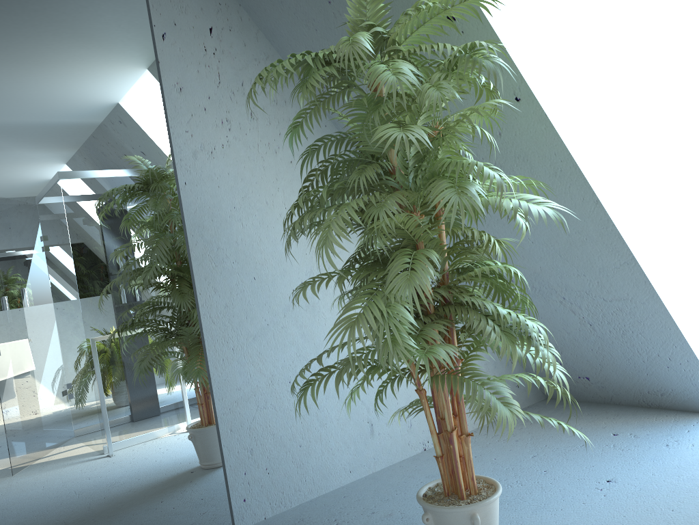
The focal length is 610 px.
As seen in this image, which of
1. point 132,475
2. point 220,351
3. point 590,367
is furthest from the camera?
point 590,367

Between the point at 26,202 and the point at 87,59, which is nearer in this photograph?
the point at 26,202

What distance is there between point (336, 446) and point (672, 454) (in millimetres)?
1524

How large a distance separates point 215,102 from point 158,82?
27 cm

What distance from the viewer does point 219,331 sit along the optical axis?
8.84ft

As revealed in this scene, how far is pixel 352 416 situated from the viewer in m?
3.06

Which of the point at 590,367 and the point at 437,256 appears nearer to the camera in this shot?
the point at 437,256

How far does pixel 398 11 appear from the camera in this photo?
2.45 metres

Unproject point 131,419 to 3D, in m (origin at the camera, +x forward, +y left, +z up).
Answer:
(2.45, 0.88, -0.63)

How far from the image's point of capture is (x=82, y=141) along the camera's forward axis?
96.7 inches

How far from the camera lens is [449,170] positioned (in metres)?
1.69

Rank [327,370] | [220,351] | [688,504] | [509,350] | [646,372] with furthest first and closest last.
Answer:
1. [646,372]
2. [220,351]
3. [688,504]
4. [327,370]
5. [509,350]

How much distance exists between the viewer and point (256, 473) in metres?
2.73

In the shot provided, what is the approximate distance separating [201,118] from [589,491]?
2301 mm

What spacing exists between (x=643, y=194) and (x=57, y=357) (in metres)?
2.60

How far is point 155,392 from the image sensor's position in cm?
252

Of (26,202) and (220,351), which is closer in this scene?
(26,202)

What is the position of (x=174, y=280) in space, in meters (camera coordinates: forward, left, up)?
(2.62, 0.76, -0.08)

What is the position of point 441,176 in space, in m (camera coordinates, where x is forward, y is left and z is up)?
(1.86, -0.28, 0.26)

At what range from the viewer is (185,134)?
2.70m

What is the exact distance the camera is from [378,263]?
7.03ft

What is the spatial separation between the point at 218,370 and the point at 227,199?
0.78m

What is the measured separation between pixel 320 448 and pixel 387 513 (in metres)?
0.50
